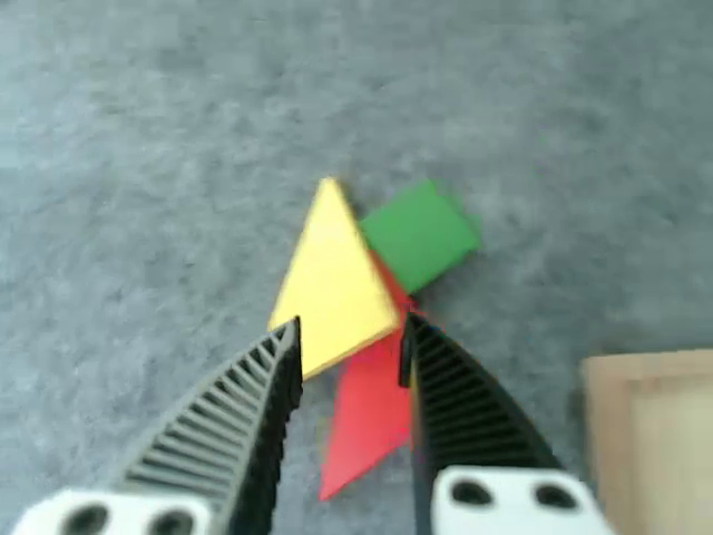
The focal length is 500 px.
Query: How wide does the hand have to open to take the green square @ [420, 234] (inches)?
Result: Around 1.4 inches
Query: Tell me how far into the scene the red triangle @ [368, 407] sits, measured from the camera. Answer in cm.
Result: Around 18.5 centimetres
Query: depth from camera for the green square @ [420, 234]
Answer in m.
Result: Around 0.192 metres
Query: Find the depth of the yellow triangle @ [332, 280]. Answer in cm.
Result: Around 18.9 centimetres
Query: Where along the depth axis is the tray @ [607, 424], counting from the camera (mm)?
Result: Around 181 millimetres
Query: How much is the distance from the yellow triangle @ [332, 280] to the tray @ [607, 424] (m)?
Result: Around 0.112 metres
